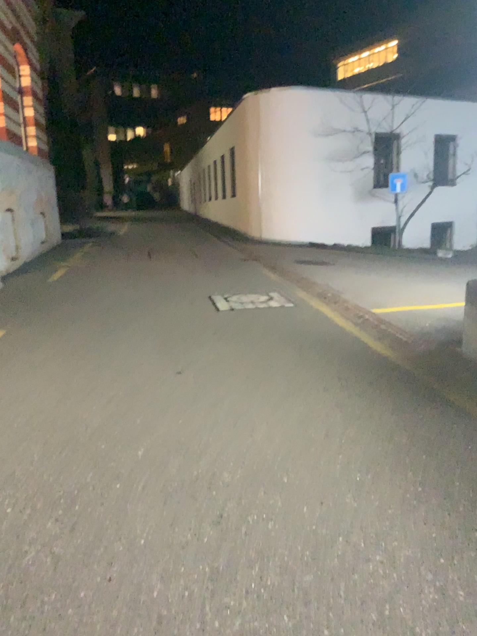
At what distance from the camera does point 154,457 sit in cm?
312

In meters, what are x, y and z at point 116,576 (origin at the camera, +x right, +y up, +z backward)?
(-0.49, -1.07, -2.14)

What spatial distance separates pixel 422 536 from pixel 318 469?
0.70m

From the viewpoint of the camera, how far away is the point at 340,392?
408 centimetres

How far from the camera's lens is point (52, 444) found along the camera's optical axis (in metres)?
3.28

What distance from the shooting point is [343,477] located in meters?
2.89

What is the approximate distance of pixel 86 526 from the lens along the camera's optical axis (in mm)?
2469

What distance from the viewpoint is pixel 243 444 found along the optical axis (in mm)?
3268

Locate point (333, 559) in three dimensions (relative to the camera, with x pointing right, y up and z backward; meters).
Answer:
(0.40, -1.05, -2.25)

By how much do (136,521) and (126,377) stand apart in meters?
1.95

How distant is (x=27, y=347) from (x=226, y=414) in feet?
7.62

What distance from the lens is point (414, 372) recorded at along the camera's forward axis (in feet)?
14.6

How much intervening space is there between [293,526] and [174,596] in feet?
2.17

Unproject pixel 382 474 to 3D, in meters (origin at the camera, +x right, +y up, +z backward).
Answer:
(0.80, -0.90, -2.92)

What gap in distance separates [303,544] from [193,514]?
1.80ft

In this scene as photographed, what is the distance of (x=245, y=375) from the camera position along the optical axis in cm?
443

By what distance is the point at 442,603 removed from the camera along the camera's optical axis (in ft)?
6.59
